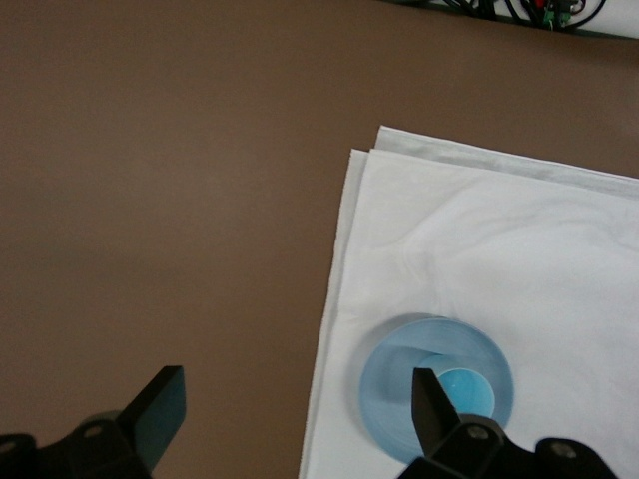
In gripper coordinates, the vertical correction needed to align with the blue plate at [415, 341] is 9 cm down.
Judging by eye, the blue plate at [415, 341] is 49 cm from the camera.
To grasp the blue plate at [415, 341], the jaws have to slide right.
